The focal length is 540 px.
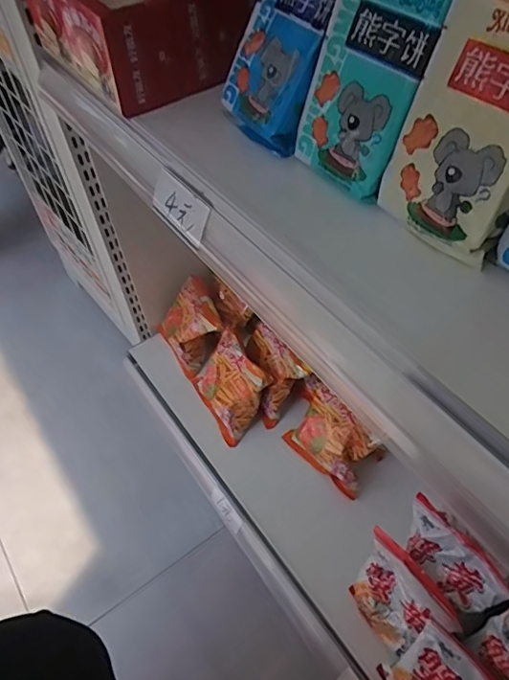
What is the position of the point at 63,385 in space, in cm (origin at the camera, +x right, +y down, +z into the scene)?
(-39.2, 9.3, 110.2)

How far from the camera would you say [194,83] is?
0.53 metres

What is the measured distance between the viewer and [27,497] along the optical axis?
0.95 meters

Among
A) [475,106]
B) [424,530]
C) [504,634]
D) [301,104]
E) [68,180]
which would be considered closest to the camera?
[475,106]

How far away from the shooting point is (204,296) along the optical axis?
0.90 meters

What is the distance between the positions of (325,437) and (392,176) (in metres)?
0.48

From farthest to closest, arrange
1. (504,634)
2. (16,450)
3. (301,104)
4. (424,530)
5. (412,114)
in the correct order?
(16,450) → (424,530) → (504,634) → (301,104) → (412,114)

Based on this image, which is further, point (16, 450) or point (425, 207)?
point (16, 450)

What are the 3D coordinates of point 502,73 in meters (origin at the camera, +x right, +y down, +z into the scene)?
(0.137, -0.147, 0.296)

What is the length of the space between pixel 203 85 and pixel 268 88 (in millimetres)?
138

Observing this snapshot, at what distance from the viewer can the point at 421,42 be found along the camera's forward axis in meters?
0.33

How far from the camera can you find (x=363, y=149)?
0.38 metres

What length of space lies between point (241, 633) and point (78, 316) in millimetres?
697

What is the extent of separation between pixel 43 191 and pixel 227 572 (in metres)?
0.74

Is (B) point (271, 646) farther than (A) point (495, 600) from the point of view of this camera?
Yes

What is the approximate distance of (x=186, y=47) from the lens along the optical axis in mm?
491

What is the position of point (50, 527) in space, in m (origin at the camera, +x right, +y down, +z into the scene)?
(-0.353, 0.323, 0.926)

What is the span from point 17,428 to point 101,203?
1.645 ft

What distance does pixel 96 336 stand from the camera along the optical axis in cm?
109.5

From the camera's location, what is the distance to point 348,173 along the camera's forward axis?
0.39m

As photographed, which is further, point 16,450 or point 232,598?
point 16,450

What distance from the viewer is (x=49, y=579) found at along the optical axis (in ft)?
2.85

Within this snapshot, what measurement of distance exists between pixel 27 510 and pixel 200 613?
34.9cm
